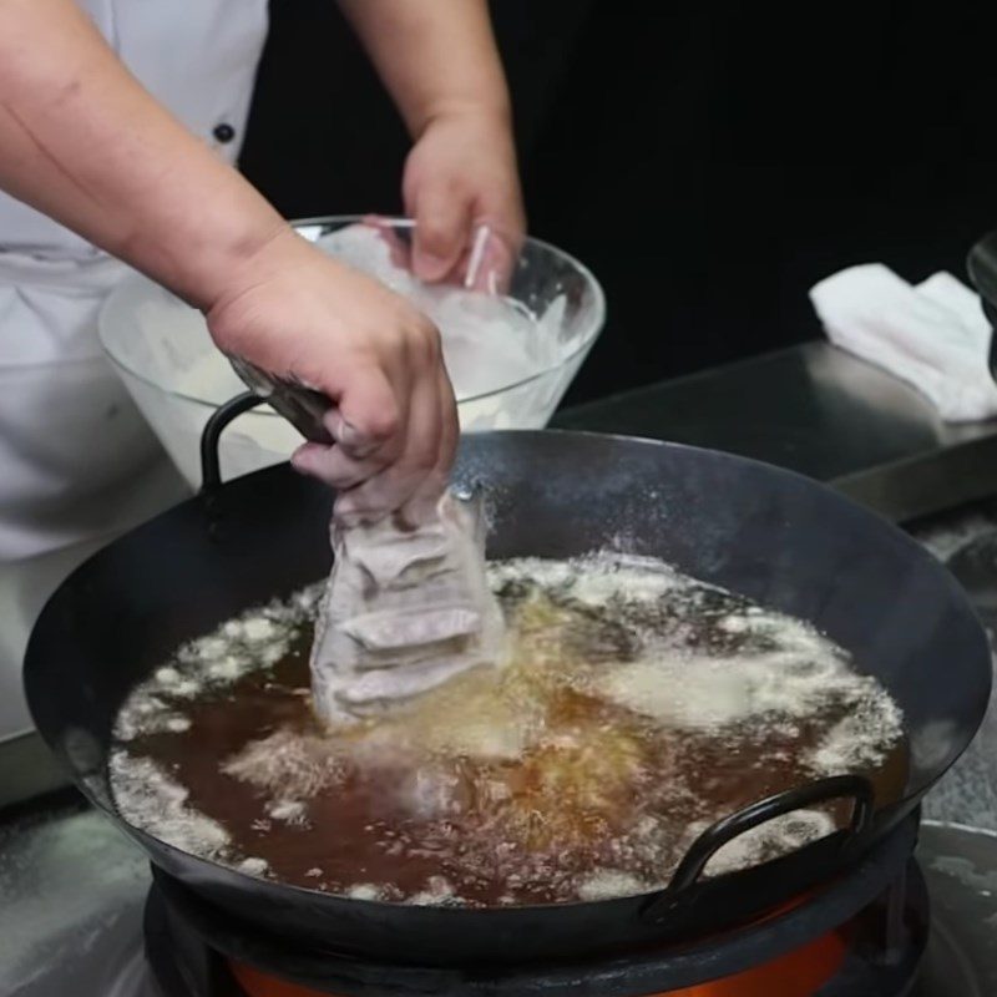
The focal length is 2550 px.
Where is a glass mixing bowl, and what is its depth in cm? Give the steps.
Position in the image: (477, 367)
Edge pixels: (122, 374), (601, 322)
Span in the image = √((601 - 122)² + (374 - 322)²) = 482 px
True span ≈ 27.0 cm
Depth = focal length × true span / span in the image = 2550 × 27.0 / 482 = 142.8 cm
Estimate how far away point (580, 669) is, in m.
1.18
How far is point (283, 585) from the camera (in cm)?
126.0
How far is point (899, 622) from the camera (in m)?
1.17
